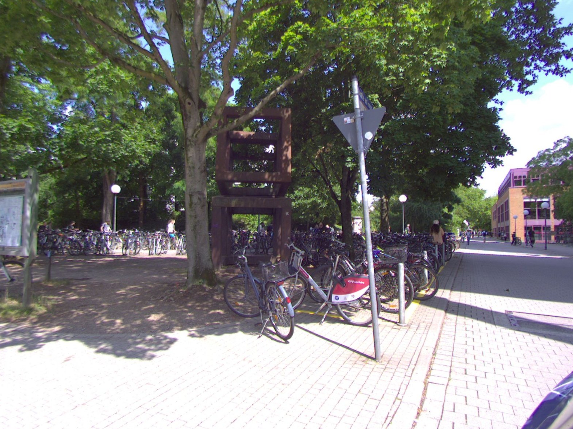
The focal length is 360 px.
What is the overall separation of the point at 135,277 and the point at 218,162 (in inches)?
150

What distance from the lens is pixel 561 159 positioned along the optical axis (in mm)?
53788

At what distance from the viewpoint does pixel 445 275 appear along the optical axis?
32.8 feet

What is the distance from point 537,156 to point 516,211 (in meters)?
18.0

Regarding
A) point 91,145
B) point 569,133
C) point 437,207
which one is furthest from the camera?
point 569,133

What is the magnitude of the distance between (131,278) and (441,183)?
39.5ft

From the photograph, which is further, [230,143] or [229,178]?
[230,143]

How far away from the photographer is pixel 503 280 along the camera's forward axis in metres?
9.43

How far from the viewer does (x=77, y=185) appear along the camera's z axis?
30616mm

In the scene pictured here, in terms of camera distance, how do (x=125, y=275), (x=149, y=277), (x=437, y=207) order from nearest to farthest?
(x=149, y=277) → (x=125, y=275) → (x=437, y=207)

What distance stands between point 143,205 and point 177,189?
8036mm

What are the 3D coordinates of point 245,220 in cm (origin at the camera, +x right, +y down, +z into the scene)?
(-430, 65, 3793)

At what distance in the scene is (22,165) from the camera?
12854 millimetres

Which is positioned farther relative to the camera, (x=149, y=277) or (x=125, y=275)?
(x=125, y=275)

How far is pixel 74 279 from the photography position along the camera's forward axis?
9451 mm

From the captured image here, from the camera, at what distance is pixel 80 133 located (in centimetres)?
1157

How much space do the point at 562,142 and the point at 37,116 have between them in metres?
56.9

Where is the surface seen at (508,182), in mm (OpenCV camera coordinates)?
(43279, -6154, 73213)

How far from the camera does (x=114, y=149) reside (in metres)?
12.5

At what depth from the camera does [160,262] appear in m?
13.7

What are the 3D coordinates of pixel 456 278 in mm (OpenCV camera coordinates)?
(4277, 1555, 9405)

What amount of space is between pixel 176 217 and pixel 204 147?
36491 mm

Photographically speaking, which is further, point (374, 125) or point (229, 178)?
point (229, 178)
